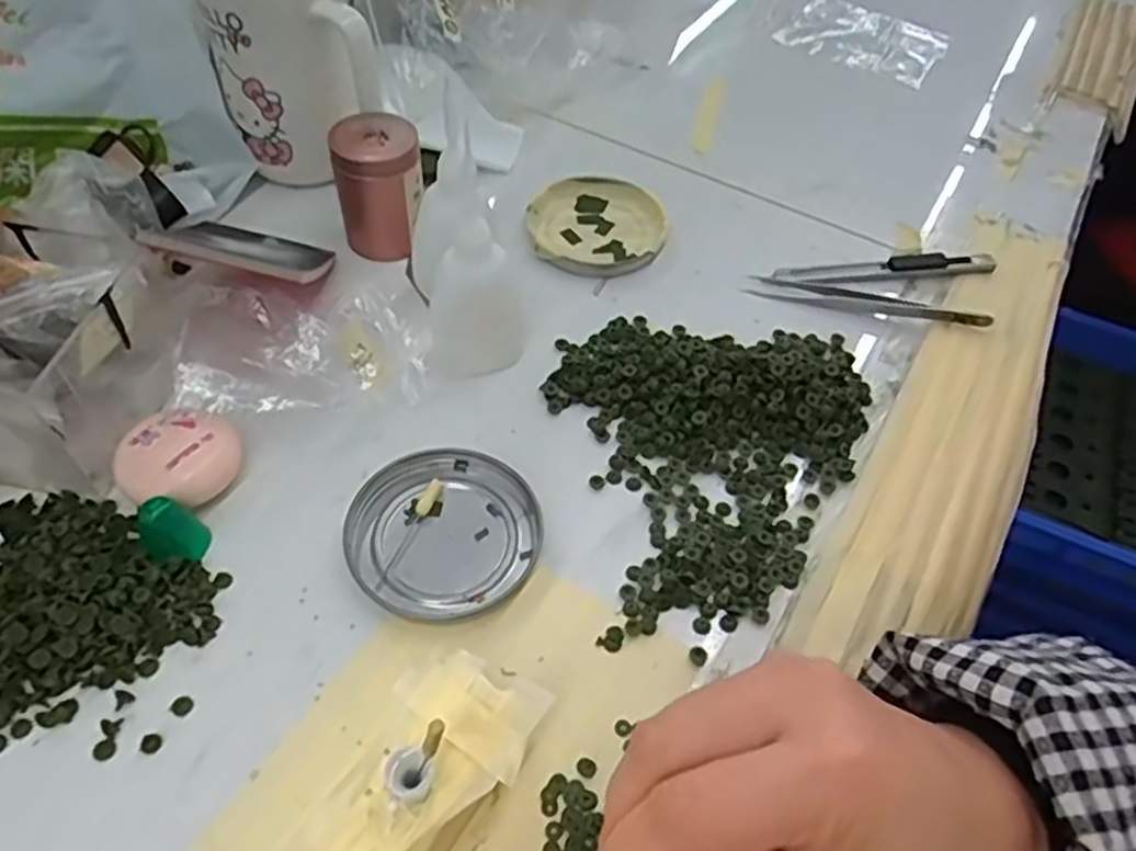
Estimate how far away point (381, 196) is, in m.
0.412
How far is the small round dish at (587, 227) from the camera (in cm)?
46.6
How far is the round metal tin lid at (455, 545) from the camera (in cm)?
33.8
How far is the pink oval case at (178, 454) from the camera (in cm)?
33.9
